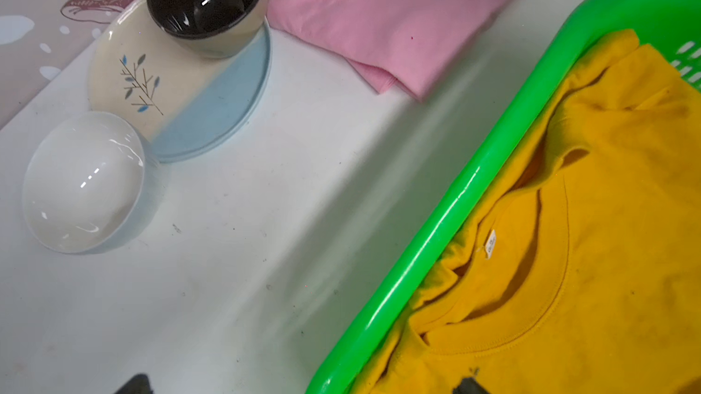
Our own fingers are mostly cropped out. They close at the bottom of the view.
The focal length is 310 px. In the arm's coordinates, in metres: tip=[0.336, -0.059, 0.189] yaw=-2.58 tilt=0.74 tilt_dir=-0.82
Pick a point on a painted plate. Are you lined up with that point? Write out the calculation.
Painted plate: pixel (185, 97)
Going straight down, the gripper lands at: (331, 350)
Error right in the image ≈ -0.159 m
Error up in the image ≈ 0.221 m
Image right, in the arm's axes = (cos(yaw), sin(yaw)) = (cos(-2.58), sin(-2.58)) = (-0.846, -0.533)
Image up, in the arm's axes = (-sin(yaw), cos(yaw)) = (0.533, -0.846)
Move = error right * image right + error up * image up = -0.159 * (-0.846, -0.533) + 0.221 * (0.533, -0.846) = (0.252, -0.102) m
Goal = tip + move = (0.336, -0.059) + (0.252, -0.102) = (0.588, -0.161) m
Length of the move = sqrt(0.252^2 + (-0.102)^2) = 0.272 m
Lined up (within 0.02 m)? 0.272 >= 0.02, so no
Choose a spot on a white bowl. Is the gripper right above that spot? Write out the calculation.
White bowl: pixel (91, 190)
Going straight down, the gripper lands at: (331, 350)
Error right in the image ≈ -0.245 m
Error up in the image ≈ 0.125 m
Image right, in the arm's axes = (cos(yaw), sin(yaw)) = (cos(-2.58), sin(-2.58)) = (-0.846, -0.533)
Image up, in the arm's axes = (-sin(yaw), cos(yaw)) = (0.533, -0.846)
Move = error right * image right + error up * image up = -0.245 * (-0.846, -0.533) + 0.125 * (0.533, -0.846) = (0.274, 0.025) m
Goal = tip + move = (0.336, -0.059) + (0.274, 0.025) = (0.610, -0.034) m
Length of the move = sqrt(0.274^2 + 0.025^2) = 0.275 m
Lined up (within 0.02 m)? 0.275 >= 0.02, so no
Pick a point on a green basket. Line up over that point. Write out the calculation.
Green basket: pixel (648, 2)
Going straight down, the gripper lands at: (331, 350)
Error right in the image ≈ 0.193 m
Error up in the image ≈ 0.185 m
Image right, in the arm's axes = (cos(yaw), sin(yaw)) = (cos(-2.58), sin(-2.58)) = (-0.846, -0.533)
Image up, in the arm's axes = (-sin(yaw), cos(yaw)) = (0.533, -0.846)
Move = error right * image right + error up * image up = 0.193 * (-0.846, -0.533) + 0.185 * (0.533, -0.846) = (-0.065, -0.259) m
Goal = tip + move = (0.336, -0.059) + (-0.065, -0.259) = (0.271, -0.318) m
Length of the move = sqrt((-0.065)^2 + (-0.259)^2) = 0.267 m
Lined up before moving (within 0.02 m)? 0.267 >= 0.02, so no
